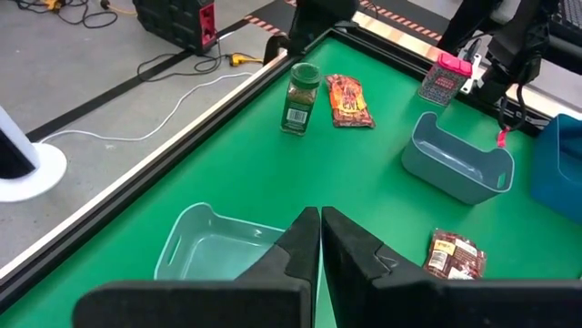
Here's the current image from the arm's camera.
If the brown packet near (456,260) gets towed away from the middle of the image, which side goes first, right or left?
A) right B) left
A)
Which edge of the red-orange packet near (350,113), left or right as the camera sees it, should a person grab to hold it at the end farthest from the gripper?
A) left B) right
B)
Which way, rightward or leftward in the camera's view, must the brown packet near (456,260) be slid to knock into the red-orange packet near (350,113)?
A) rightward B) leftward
B)
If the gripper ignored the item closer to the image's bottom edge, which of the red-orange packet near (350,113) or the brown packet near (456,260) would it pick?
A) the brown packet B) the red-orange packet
B)
